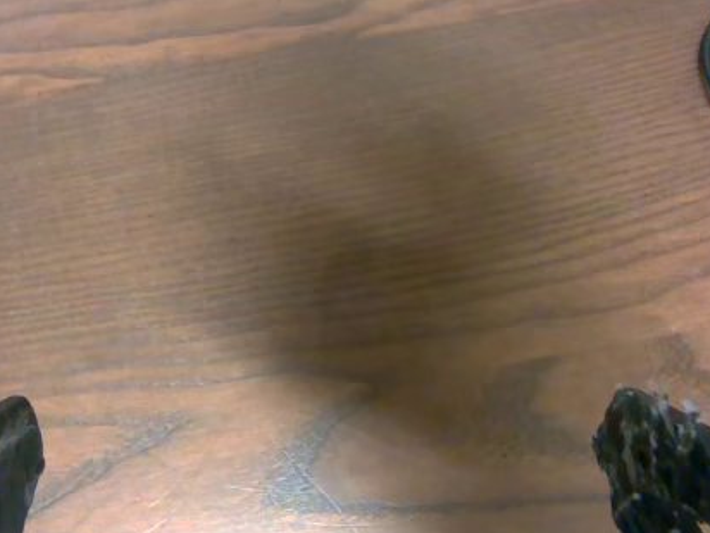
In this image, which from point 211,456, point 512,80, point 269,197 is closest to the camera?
point 211,456

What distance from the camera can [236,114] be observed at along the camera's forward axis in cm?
28.1

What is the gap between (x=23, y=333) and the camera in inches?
9.57

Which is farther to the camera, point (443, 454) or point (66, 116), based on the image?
point (66, 116)

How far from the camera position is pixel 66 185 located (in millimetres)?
266

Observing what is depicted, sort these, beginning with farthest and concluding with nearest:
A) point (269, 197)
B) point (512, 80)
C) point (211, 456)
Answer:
1. point (512, 80)
2. point (269, 197)
3. point (211, 456)

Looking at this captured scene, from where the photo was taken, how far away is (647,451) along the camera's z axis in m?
0.09

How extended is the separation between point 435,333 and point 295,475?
0.08 m

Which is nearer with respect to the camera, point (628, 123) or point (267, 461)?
point (267, 461)

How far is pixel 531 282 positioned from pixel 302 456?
0.13 metres

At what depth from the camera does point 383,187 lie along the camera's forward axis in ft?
0.89

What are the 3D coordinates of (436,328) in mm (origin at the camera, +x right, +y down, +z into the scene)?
(35, 27, 251)

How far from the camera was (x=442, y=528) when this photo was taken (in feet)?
0.75

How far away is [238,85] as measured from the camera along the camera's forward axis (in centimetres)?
28.6

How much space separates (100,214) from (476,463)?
20.4 cm

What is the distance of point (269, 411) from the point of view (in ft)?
0.78

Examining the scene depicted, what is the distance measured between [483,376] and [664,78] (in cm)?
18.2

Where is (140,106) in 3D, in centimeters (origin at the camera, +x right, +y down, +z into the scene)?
(-11.2, -8.4, 28.1)

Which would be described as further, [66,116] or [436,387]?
[66,116]

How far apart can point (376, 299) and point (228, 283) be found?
6.8 centimetres

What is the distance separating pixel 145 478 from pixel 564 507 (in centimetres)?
17.0

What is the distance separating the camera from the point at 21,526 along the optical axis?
87 mm

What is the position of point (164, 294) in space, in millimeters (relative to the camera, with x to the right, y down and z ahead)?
(-88, 13, 251)
